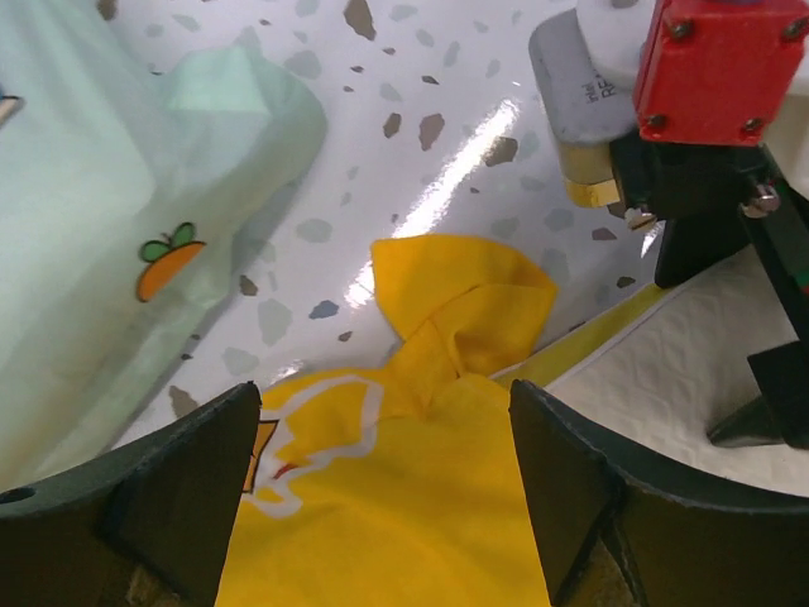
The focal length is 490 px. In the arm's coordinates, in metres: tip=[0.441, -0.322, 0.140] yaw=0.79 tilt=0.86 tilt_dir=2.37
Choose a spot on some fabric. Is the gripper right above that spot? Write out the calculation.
Fabric: pixel (383, 500)
Spot straight below the gripper: (397, 359)
Error right in the image ~ -0.003 m
Error up in the image ~ -0.051 m
Image right, in the arm's axes = (cos(yaw), sin(yaw)) = (cos(0.79), sin(0.79)) = (0.704, 0.710)
Image up, in the arm's axes = (-sin(yaw), cos(yaw)) = (-0.710, 0.704)
Move = error right * image right + error up * image up = -0.003 * (0.704, 0.710) + (-0.051) * (-0.710, 0.704) = (0.034, -0.038) m
New position = tip + move = (0.441, -0.322) + (0.034, -0.038) = (0.475, -0.360) m
Distance to move = sqrt(0.034**2 + (-0.038)**2) = 0.051 m
Lined up (within 0.02 m)? 0.051 >= 0.02, so no
